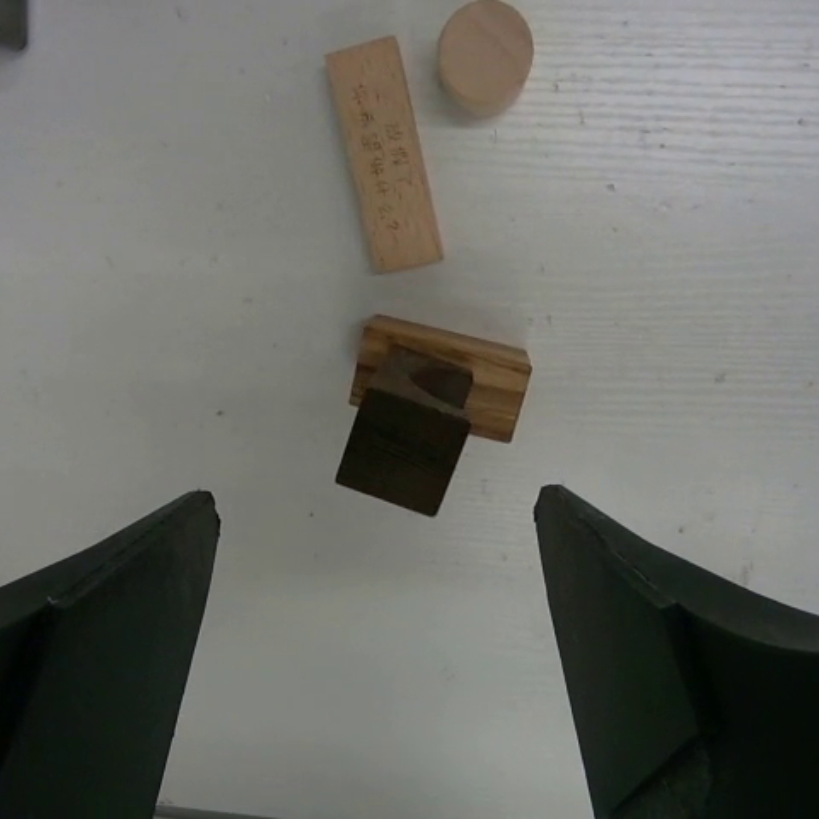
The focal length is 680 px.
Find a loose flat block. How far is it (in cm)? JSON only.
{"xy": [384, 157], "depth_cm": 23.0}
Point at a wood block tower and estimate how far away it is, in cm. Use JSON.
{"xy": [493, 389], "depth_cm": 23.3}
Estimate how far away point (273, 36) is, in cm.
23.5
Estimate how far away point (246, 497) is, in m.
0.288
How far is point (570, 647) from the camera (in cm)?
12.1
